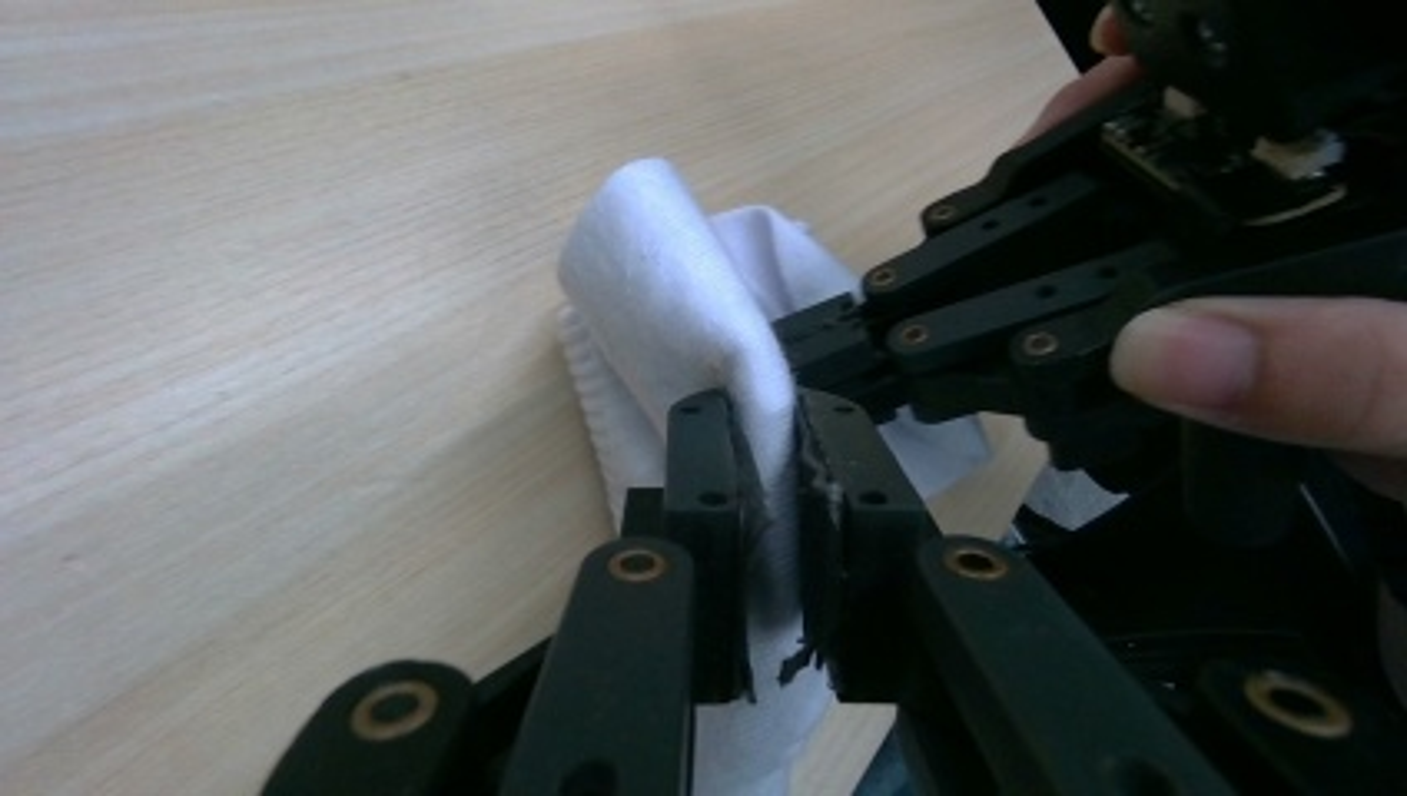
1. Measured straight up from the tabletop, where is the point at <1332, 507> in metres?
0.040 metres
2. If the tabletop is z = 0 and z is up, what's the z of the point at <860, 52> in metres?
0.000 metres
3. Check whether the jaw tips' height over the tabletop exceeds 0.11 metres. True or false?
false
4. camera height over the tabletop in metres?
0.135 metres
